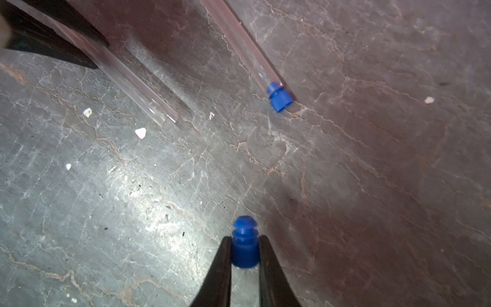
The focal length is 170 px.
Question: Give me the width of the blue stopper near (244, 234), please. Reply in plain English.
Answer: Best guess: 0.5 inches.

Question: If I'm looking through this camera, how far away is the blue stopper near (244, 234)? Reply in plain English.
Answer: 3.5 inches, roughly.

